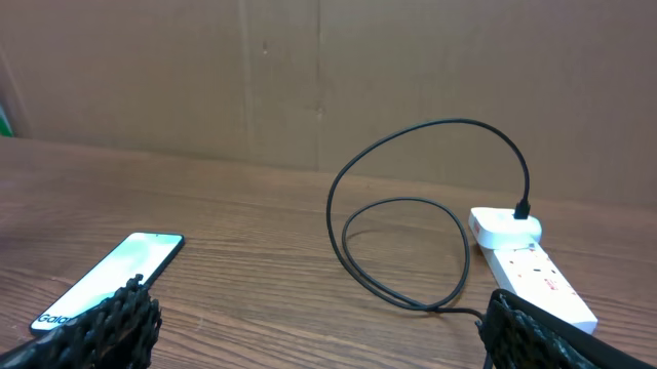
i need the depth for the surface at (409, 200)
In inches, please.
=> About 21.4in.
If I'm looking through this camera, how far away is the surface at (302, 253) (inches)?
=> About 16.3in.
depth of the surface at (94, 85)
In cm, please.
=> About 71.2cm.
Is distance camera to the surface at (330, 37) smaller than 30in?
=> Yes.
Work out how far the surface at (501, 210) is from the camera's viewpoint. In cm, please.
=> About 40.7cm.
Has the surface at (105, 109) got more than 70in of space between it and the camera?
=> No.
